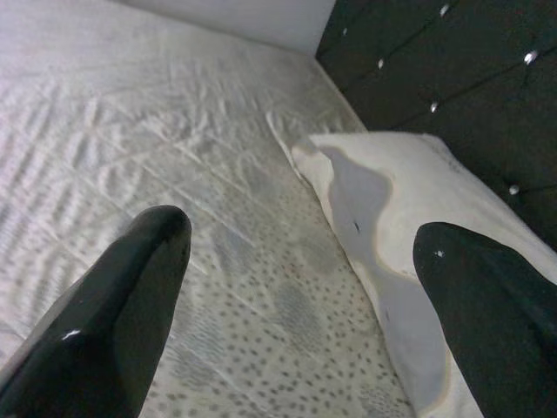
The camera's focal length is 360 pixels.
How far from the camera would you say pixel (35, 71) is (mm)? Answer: About 675 millimeters.
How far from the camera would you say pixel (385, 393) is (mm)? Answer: About 453 millimeters.
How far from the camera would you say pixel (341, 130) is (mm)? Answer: About 973 millimeters.
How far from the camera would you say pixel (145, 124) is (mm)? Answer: About 677 millimeters.
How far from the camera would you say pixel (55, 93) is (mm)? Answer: About 648 millimeters.
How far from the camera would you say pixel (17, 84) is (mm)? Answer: About 631 millimeters.
